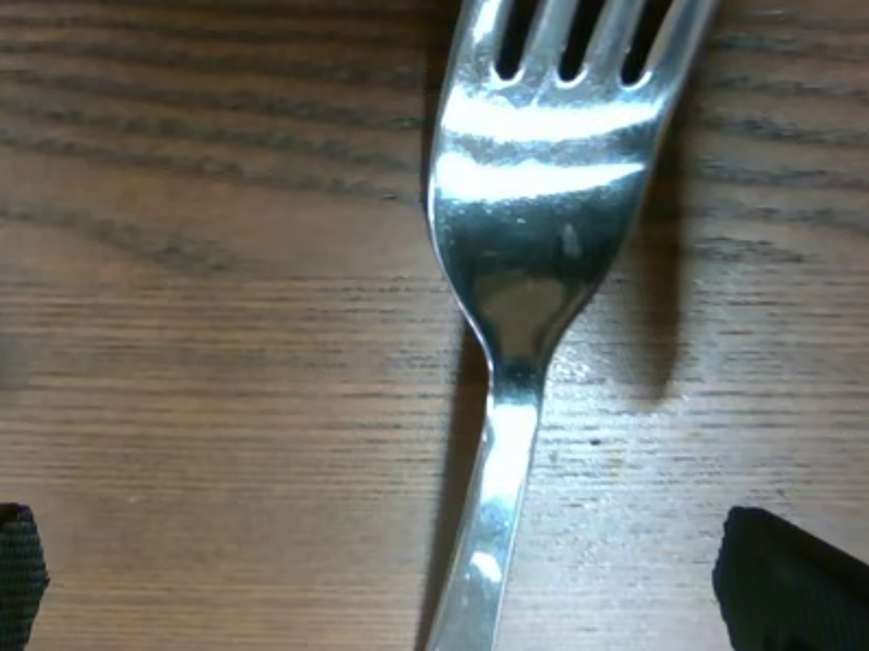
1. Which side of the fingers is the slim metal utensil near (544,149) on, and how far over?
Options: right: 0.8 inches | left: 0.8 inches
right: 0.8 inches
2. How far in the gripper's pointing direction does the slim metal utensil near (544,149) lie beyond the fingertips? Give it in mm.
9 millimeters
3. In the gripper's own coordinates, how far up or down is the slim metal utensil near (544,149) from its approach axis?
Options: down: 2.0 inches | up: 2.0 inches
up: 2.0 inches
